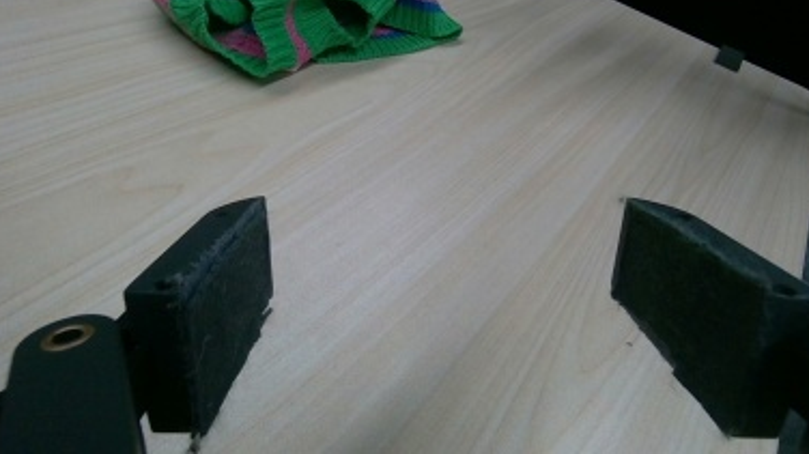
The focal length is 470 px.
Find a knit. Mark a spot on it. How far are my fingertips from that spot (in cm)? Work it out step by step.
Where the fingertips would meet: pixel (442, 227), depth: about 11.4 cm
Knit: pixel (282, 3), depth: about 24.9 cm
Forward = object depth - fingertip depth = 24.9 - 11.4 = 13.5 cm
Right of the fingertips: about -7.4 cm
Down from the fingertips: about -11.1 cm
Straight-line distance = sqrt(forward^2 + right^2 + down^2) = sqrt(13.5^2 + (-7.4)^2 + (-11.1)^2) = 19.0 cm
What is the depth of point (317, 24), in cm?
26.7
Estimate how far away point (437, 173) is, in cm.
23.6
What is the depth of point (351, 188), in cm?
21.7
